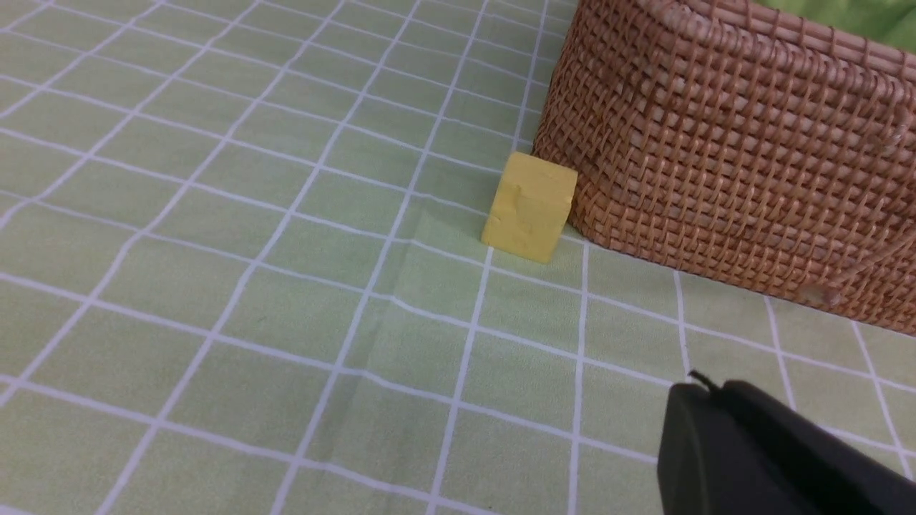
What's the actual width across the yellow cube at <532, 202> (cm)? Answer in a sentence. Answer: The width of the yellow cube at <532, 202> is 3.4cm.
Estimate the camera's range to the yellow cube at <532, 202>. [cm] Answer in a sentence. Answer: Measured from the camera, the yellow cube at <532, 202> is 29.1cm away.
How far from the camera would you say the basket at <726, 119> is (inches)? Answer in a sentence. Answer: The camera sees the basket at <726, 119> at a depth of 10.8in.
